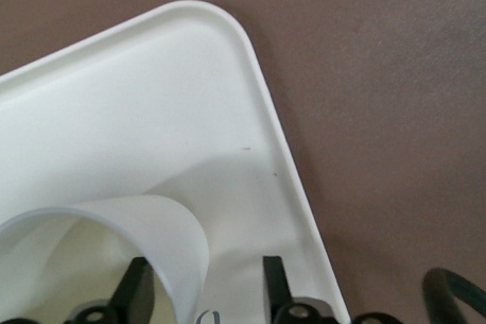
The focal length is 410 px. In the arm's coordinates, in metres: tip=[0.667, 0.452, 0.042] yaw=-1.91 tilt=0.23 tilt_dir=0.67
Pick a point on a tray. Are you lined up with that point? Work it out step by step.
Tray: at (156, 106)
Going straight down, the gripper lands at: (205, 276)
Gap right in the picture ≈ -0.034 m
Gap up in the picture ≈ 0.070 m
Picture right, in the arm's axes = (cos(yaw), sin(yaw)) = (cos(-1.91), sin(-1.91)) = (-0.333, -0.943)
Picture up, in the arm's axes = (-sin(yaw), cos(yaw)) = (0.943, -0.333)
Move = gap right · picture right + gap up · picture up = -0.034 · (-0.333, -0.943) + 0.070 · (0.943, -0.333) = (0.077, 0.009) m
Target = tip + move = (0.667, 0.452) + (0.077, 0.009) = (0.744, 0.461) m
Length of the move = √(0.077² + 0.009²) = 0.078 m
Lined up (within 0.02 m)? 0.078 ≥ 0.02, so no
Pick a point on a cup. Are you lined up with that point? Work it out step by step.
Cup: at (54, 260)
Going straight down, the gripper lands at: (205, 276)
Gap right in the picture ≈ -0.069 m
Gap up in the picture ≈ 0.001 m
Picture right, in the arm's axes = (cos(yaw), sin(yaw)) = (cos(-1.91), sin(-1.91)) = (-0.333, -0.943)
Picture up, in the arm's axes = (-sin(yaw), cos(yaw)) = (0.943, -0.333)
Move = gap right · picture right + gap up · picture up = -0.069 · (-0.333, -0.943) + 0.001 · (0.943, -0.333) = (0.024, 0.065) m
Target = tip + move = (0.667, 0.452) + (0.024, 0.065) = (0.691, 0.517) m
Length of the move = √(0.024² + 0.065²) = 0.069 m
Lined up (within 0.02 m)? 0.069 ≥ 0.02, so no
